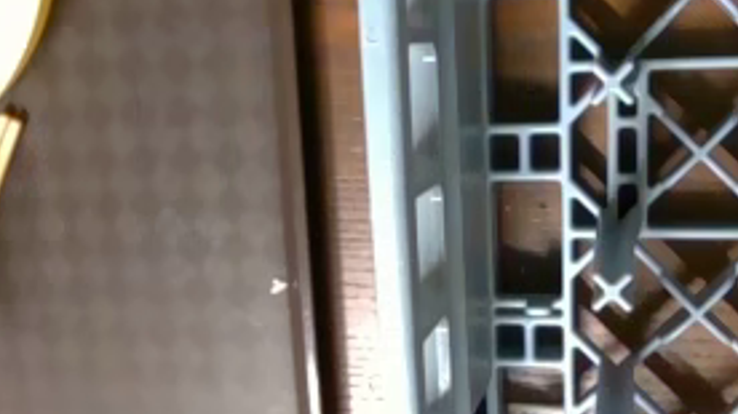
Tell me the distance from the camera to pixel (x=225, y=76).
=> 329 mm
How far back from the lens is pixel (x=28, y=223)?
=> 369 mm
Distance of pixel (x=685, y=177) from the lens?
=> 280 mm
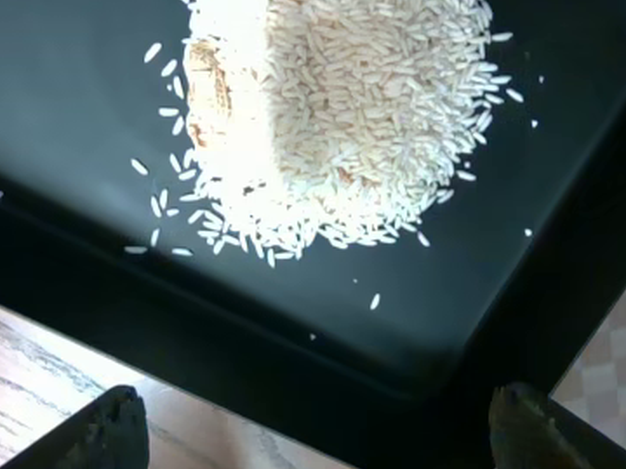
Tell me the distance from the camera to pixel (x=124, y=450).
=> 88 mm
How far back from the lens is pixel (x=600, y=386)?
=> 214 mm
Distance of pixel (x=625, y=277) from the lens?
=> 164 mm
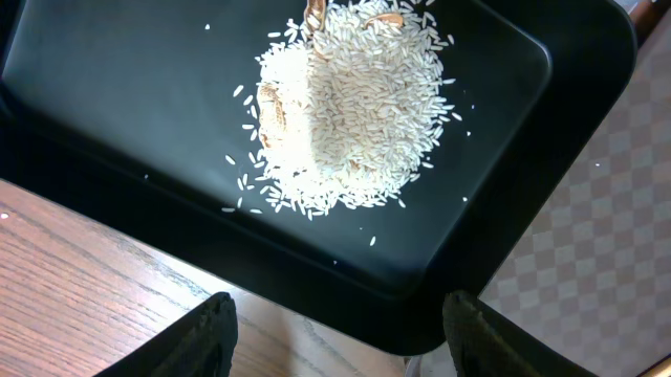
Tell me the distance from the camera to pixel (x=231, y=338).
=> 95 mm
How far back from the lens is pixel (x=390, y=192)?
=> 192 mm
Distance of pixel (x=584, y=119) from the lens?
=> 156 mm
